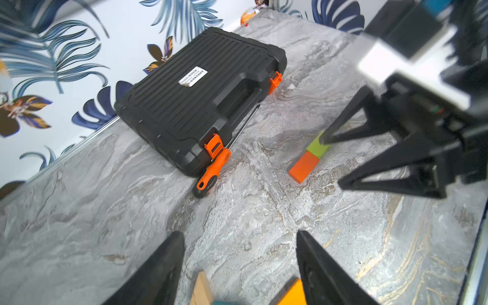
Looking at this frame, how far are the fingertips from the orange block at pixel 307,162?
Around 0.271 m, I'd say.
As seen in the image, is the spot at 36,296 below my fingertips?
Yes.
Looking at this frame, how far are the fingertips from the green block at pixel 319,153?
Around 0.291 m, I'd say.
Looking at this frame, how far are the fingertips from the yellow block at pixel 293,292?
Around 0.228 m, I'd say.
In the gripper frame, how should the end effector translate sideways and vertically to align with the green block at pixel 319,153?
The in-plane displacement from the gripper axis to the green block at pixel 319,153 amounts to 0.157 m to the right and 0.080 m down.
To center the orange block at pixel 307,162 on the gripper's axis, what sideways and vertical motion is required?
Shift 0.131 m to the right and 0.092 m down.
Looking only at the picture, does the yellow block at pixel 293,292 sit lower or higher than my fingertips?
In the picture, the yellow block at pixel 293,292 appears lower than the fingertips.
